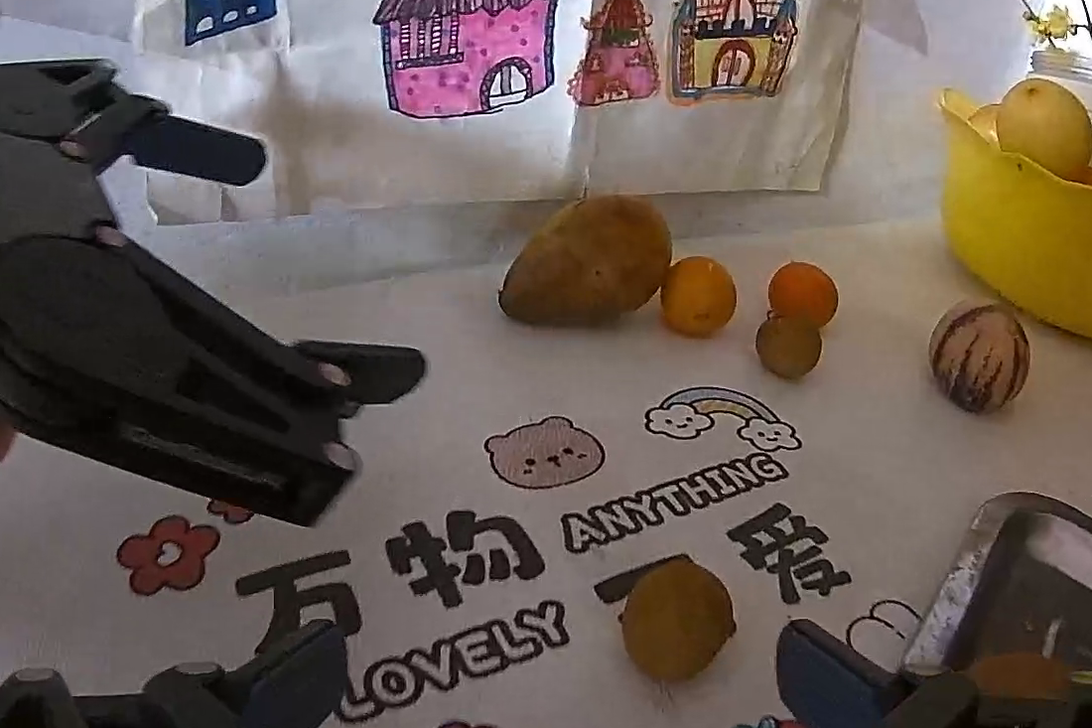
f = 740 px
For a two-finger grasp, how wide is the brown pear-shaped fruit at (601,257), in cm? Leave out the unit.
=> 6.3
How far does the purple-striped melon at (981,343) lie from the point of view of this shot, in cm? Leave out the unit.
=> 27.4
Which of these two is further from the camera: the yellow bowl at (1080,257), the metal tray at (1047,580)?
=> yellow bowl
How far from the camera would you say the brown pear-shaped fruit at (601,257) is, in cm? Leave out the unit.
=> 28.0
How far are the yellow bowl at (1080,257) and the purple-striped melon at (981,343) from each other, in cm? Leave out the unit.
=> 12.1
